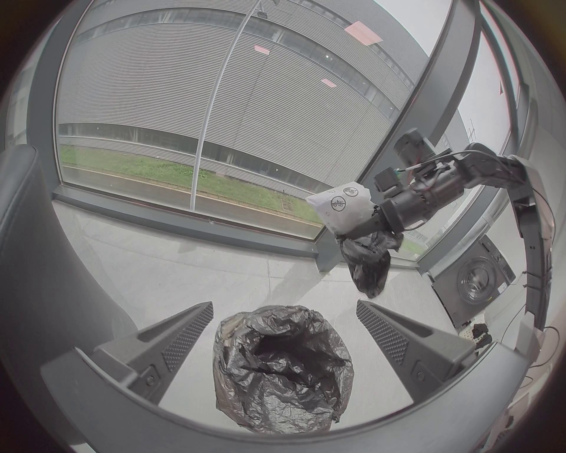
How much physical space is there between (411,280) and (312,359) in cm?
142.4

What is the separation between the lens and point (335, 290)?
67.7 centimetres

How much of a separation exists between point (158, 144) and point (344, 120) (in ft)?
2.089

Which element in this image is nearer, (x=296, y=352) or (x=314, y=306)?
(x=296, y=352)

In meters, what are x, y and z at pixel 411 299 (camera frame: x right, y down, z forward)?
(0.979, 0.546, 0.884)

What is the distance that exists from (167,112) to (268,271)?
673mm

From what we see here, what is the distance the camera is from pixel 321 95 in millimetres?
377

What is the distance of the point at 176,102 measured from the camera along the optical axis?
316mm

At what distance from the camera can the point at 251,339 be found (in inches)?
8.05

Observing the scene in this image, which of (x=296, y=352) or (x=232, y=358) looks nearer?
(x=232, y=358)

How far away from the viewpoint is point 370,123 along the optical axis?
0.447 m

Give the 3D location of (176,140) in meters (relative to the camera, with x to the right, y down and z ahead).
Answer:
(-0.347, -0.285, 0.395)

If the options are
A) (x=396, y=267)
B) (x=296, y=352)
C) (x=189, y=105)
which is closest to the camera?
(x=296, y=352)

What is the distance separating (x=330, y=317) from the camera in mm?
554

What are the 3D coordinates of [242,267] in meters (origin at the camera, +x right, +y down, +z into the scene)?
(-0.157, 0.154, 0.571)

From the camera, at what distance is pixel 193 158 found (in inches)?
17.72

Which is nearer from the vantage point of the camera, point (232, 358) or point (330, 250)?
point (232, 358)

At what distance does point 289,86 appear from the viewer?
351 mm

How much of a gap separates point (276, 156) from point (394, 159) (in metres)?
0.428

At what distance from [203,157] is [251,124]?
19.6cm

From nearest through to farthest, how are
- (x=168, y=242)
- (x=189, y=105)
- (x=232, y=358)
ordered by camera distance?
(x=232, y=358), (x=189, y=105), (x=168, y=242)

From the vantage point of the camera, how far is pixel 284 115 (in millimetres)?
410

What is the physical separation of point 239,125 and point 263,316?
1.668 feet
